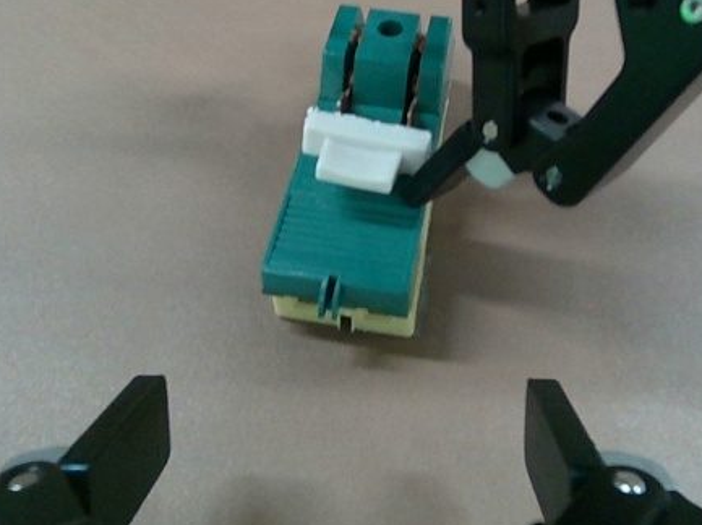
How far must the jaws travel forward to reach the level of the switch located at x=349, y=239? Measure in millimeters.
19 mm
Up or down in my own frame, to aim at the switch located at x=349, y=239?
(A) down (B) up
(B)
